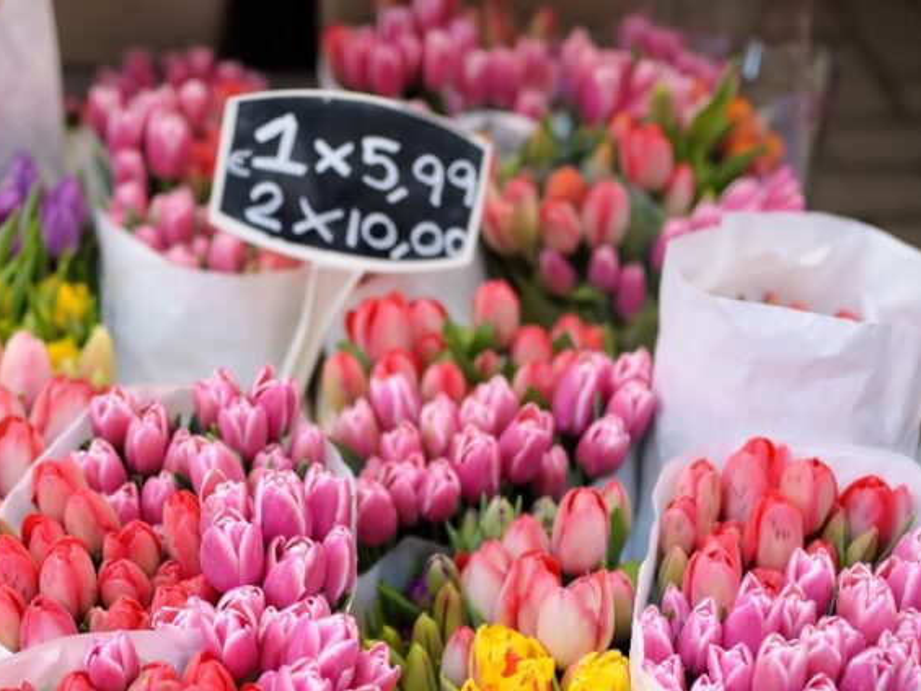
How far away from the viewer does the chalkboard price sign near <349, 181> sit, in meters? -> Around 1.541 meters.
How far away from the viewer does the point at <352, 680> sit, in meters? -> Around 1.189 meters.
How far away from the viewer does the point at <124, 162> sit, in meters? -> Around 1.704 meters.
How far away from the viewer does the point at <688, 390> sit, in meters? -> Around 1.449 meters.
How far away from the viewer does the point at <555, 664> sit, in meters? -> Around 1.280 meters.
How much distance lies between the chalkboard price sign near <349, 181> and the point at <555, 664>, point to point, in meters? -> Around 0.410 meters.
